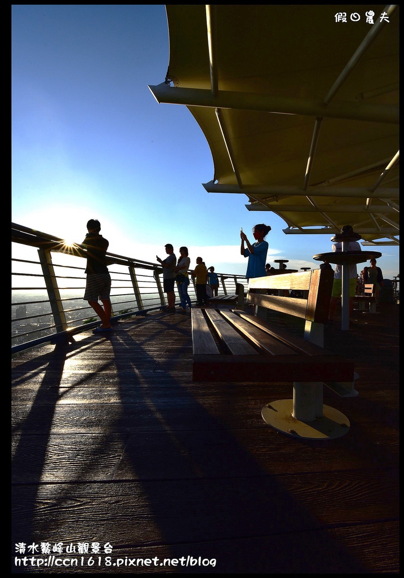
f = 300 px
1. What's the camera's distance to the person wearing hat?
4.78 m.
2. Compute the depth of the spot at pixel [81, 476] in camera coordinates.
1.61 m.
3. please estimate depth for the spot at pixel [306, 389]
1.97 m.
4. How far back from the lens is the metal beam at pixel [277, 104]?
4.69 m.
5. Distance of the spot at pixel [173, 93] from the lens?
4.46 m.
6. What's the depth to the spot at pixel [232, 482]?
1.57 m.
